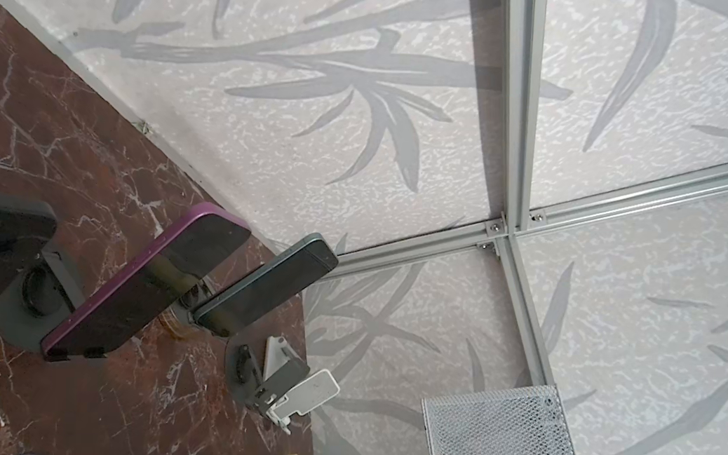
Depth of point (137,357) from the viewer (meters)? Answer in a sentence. Relative to the camera, point (137,357) sits at a depth of 0.395 meters.
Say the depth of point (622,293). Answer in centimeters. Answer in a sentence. Along the camera's viewing axis, point (622,293) is 82.9 centimeters out.
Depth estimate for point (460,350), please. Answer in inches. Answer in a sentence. Relative to the camera, point (460,350) sits at a depth of 33.4 inches.
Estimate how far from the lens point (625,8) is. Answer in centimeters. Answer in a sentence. Looking through the camera, point (625,8) is about 54.8 centimeters away.
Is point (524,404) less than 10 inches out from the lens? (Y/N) N
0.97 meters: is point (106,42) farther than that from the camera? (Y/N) N
